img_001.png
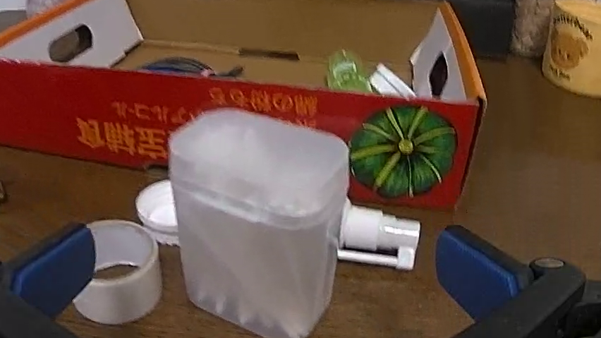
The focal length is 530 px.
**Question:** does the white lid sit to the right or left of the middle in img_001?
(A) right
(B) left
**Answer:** B

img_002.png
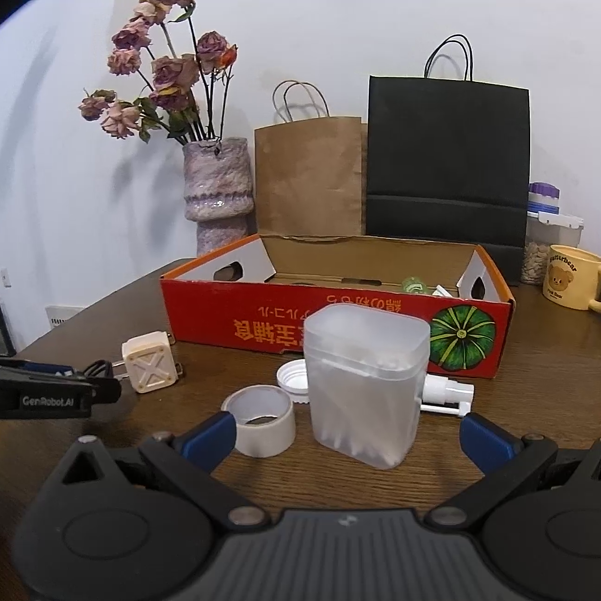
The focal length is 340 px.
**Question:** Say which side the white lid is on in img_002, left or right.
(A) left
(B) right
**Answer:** B

